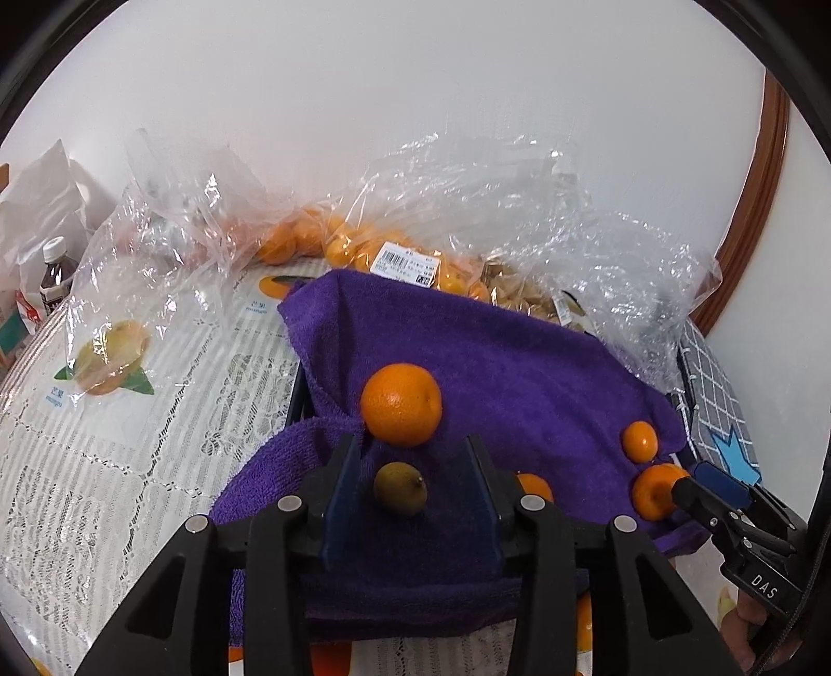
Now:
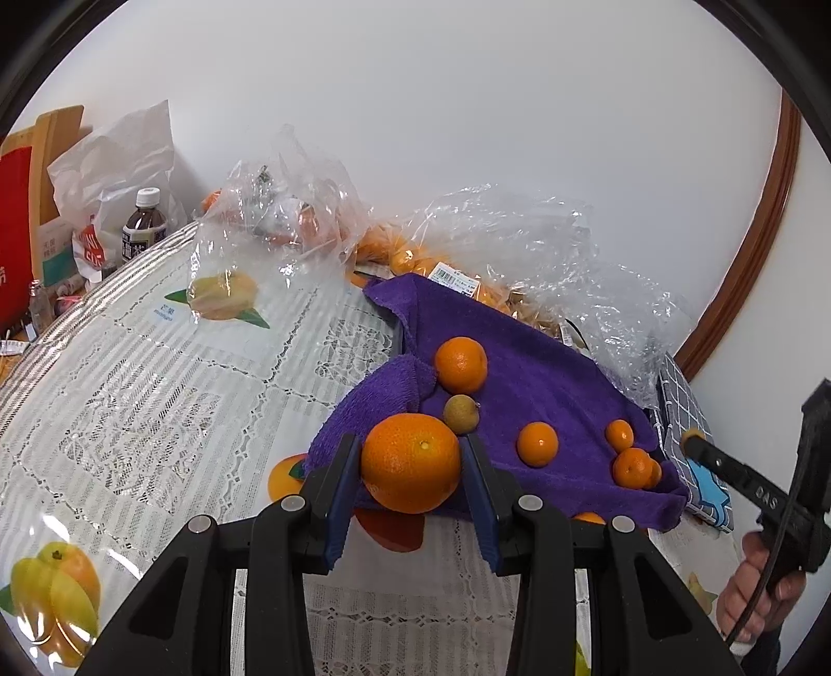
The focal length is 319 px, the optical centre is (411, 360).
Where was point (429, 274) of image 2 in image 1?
[372, 262]
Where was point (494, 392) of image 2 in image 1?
[466, 421]
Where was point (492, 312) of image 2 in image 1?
[456, 302]
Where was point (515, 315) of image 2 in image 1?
[494, 294]
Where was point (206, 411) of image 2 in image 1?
[92, 525]
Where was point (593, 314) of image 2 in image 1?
[594, 280]
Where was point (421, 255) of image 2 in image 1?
[362, 237]
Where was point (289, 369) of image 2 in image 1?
[171, 453]
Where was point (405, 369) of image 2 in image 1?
[292, 451]
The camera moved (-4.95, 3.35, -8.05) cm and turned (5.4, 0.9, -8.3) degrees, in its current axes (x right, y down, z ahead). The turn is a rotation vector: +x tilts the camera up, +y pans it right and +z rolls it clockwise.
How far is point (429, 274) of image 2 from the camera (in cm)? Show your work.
In image 1: (372, 262)
Lens distortion: small
Without the rotation = (372, 262) rotated by (-5.4, -0.9, 8.3) degrees = (380, 289)
Parallax in x = 380 - 429 = -49 px
Pixels from centre = 380 - 411 = -31 px
Depth = (focal length · move right - pixels from centre · move ahead) / parallax = (319 · (-4.95) - (-31) · (-8.05)) / (-49) = (-1579.05 - 249.55) / (-49) = -1828.6 / (-49) = 37.3 cm
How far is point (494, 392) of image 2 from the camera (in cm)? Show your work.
In image 1: (466, 421)
Lens distortion: small
Without the rotation = (466, 421) rotated by (-5.4, -0.9, 8.3) degrees = (450, 460)
Parallax in y = 460 - 392 = 68 px
Pixels from centre = 460 - 360 = 100 px
Depth = (focal length · move down - pixels from centre · move ahead) / parallax = (319 · 3.35 - 100 · (-8.05)) / 68 = (1068.65 - (-805)) / 68 = 1873.65 / 68 = 27.6 cm
